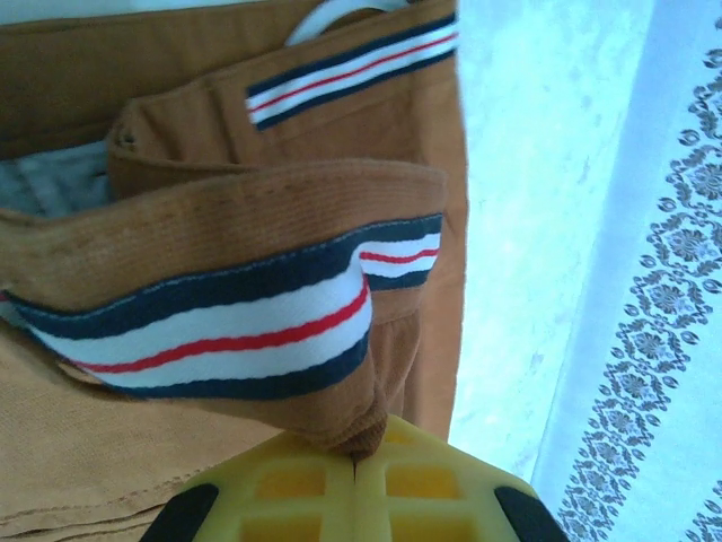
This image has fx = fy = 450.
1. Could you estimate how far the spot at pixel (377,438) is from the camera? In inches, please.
Looks like 3.1 inches.
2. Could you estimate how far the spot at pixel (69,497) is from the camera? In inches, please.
Looks like 8.3 inches.
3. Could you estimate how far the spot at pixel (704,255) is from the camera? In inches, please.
Looks like 15.1 inches.
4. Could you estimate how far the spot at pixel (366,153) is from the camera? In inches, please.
Looks like 9.8 inches.
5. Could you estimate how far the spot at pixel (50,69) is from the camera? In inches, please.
Looks like 6.3 inches.
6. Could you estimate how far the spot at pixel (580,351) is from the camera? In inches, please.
Looks like 20.6 inches.
